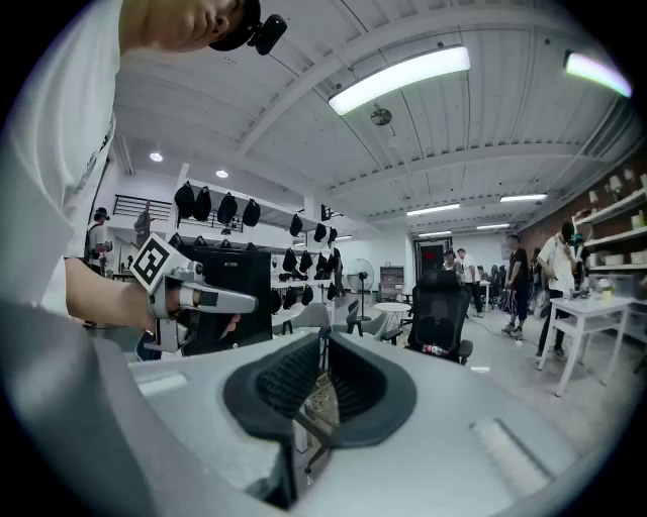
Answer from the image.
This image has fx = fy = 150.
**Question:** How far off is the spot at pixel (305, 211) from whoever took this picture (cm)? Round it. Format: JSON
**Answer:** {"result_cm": 284}

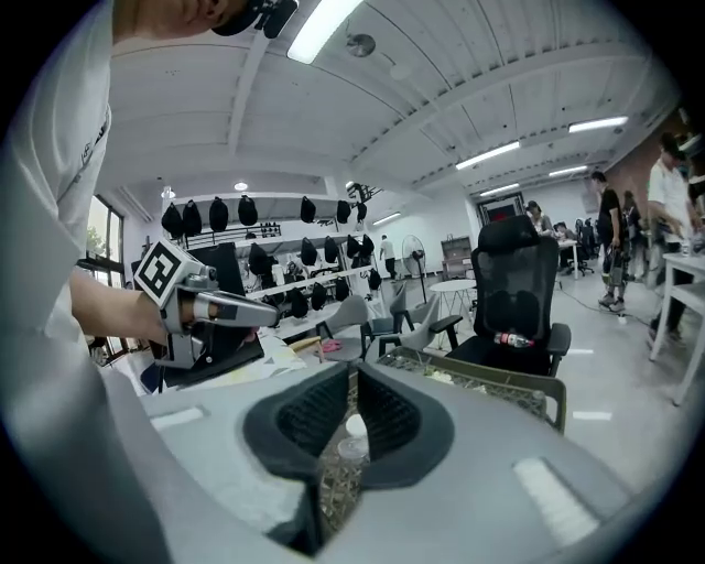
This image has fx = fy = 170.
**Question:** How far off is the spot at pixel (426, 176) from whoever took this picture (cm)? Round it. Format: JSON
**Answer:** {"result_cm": 350}

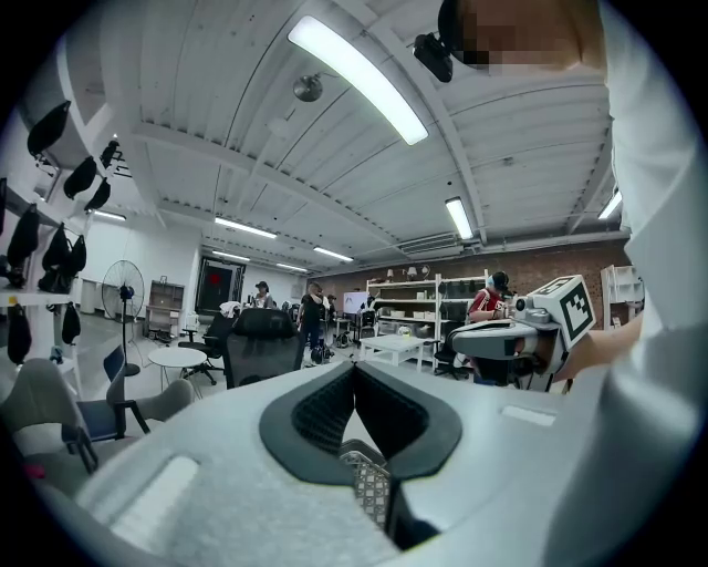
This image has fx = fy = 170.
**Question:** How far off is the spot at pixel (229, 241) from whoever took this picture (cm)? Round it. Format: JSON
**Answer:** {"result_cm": 439}

